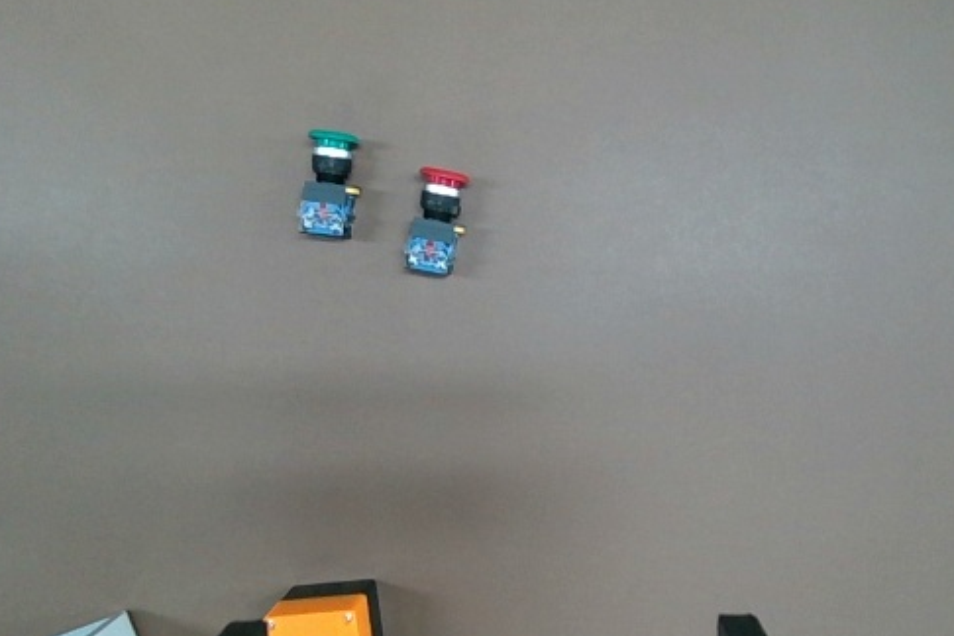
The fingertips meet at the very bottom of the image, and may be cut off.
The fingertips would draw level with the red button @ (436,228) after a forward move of forty-two centimetres.
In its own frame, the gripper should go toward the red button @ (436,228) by seven centimetres left and eleven centimetres up.
